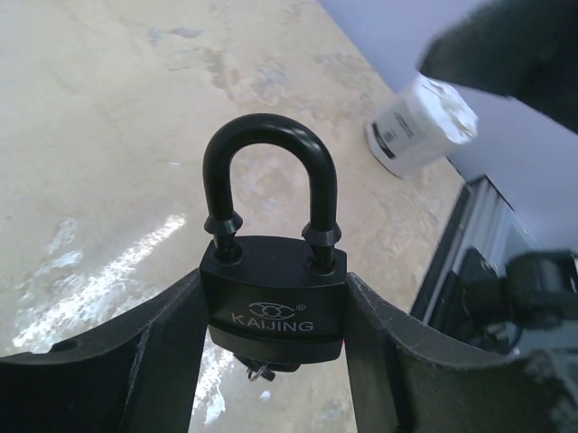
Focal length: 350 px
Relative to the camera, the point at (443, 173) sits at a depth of 622 mm.
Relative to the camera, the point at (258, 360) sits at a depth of 139 mm.
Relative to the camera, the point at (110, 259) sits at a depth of 289 mm.
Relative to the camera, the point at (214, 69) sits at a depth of 420 mm.
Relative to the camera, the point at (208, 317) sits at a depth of 136 mm.
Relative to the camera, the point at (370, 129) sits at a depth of 520 mm.
